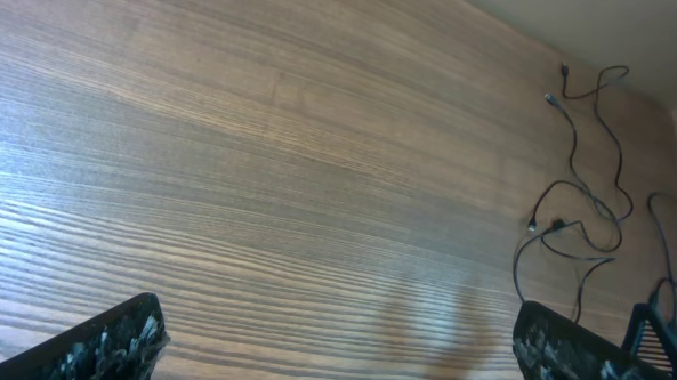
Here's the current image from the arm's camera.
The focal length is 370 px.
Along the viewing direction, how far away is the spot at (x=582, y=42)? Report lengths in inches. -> 28.5 inches
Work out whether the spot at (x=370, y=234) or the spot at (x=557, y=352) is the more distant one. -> the spot at (x=370, y=234)
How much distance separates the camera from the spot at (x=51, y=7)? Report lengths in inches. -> 14.7 inches
